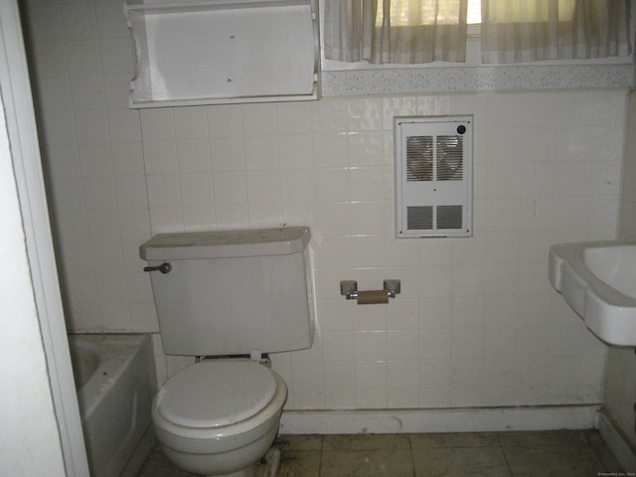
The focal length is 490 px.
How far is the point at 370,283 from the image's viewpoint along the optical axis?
1881mm

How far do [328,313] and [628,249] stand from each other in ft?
3.37

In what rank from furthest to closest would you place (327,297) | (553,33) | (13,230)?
(327,297)
(553,33)
(13,230)

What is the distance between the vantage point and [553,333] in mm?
1897

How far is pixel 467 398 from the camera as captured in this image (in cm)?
197

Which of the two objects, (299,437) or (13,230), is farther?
(299,437)

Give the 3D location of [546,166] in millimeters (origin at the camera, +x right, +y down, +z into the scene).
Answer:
(823, -260, 1768)

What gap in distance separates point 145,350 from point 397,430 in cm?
106

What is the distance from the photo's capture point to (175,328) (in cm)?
177

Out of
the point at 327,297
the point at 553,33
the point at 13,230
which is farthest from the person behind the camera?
the point at 327,297

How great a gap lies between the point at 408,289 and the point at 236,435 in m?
0.86

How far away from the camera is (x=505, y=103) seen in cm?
173

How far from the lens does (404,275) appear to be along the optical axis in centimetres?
187

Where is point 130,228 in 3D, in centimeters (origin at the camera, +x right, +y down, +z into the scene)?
(-72, -4, 188)

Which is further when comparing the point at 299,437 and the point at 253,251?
the point at 299,437

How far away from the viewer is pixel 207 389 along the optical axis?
1526mm

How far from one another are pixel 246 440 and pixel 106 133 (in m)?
1.20

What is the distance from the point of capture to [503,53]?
1594mm

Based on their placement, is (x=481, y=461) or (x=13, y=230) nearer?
(x=13, y=230)

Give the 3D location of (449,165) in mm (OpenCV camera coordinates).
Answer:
(477, -264, 1772)

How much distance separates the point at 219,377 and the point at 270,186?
0.70 meters

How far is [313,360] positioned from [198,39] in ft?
4.20

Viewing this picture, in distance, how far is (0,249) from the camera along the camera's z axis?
452mm
